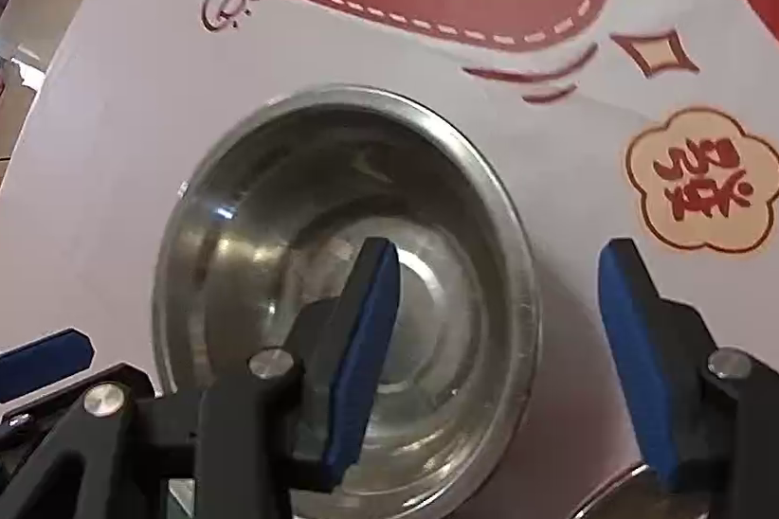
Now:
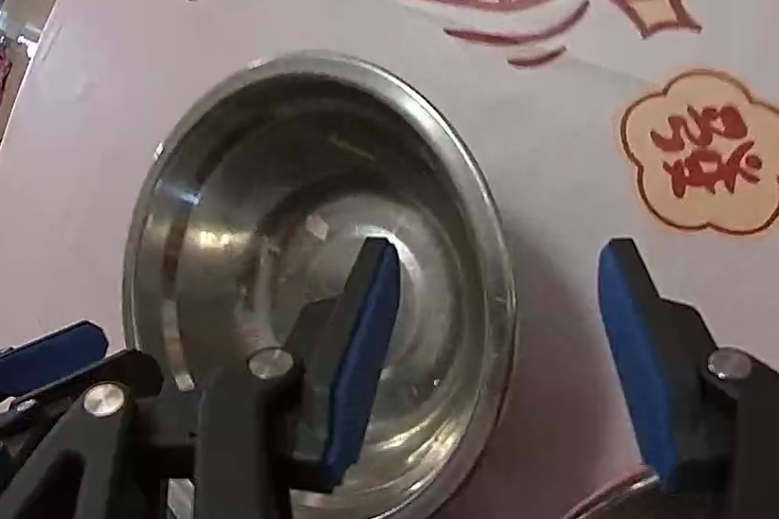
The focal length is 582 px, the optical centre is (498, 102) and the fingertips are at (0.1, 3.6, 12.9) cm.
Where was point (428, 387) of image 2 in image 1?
[447, 396]
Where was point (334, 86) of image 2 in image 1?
[365, 116]
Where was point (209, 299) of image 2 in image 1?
[235, 314]
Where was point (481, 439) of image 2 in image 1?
[503, 442]
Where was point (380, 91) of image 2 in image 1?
[412, 121]
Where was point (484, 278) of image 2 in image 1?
[509, 288]
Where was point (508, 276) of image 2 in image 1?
[533, 286]
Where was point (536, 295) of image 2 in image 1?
[555, 311]
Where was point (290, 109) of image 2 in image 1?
[320, 137]
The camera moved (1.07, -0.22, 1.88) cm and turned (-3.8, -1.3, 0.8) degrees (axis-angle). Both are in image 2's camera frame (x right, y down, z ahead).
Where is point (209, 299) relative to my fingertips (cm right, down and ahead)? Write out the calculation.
Match in image 1: (235, 314)
Lens distortion: too large to triangulate
Estimated depth ≈ 19.1 cm
Right of the camera ≈ -10.9 cm
Down from the camera ≈ 7.4 cm
From the fingertips = (right, down, depth) - fingertips = (-10.9, 7.4, 19.1) - (0.1, 3.6, 12.9) = (-11.0, 3.8, 6.2) cm
Between the fingers? no
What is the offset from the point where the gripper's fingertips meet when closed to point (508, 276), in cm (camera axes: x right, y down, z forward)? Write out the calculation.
Match in image 1: (533, 286)
Lens distortion: small
Corrected for the turn = (533, 286) rotated by (3.8, 1.3, -0.8) degrees = (548, 244)
Disparity in x = 548 - 508 = 40 px
Pixels from centre = 548 - 498 = 50 px
Depth = (focal length * move right - pixels from centre * move ahead) / disparity = (582 * 1.07 - 50 * 1.88) / 40 = (622.74 - 94) / 40 = 528.74 / 40 = 13.2 cm
Right of the camera ≈ 0.2 cm
Down from the camera ≈ 4.1 cm
From the fingertips = (right, down, depth) - fingertips = (0.2, 4.1, 13.2) - (0.1, 3.6, 12.9) = (0.1, 0.5, 0.3) cm
Between the fingers? yes
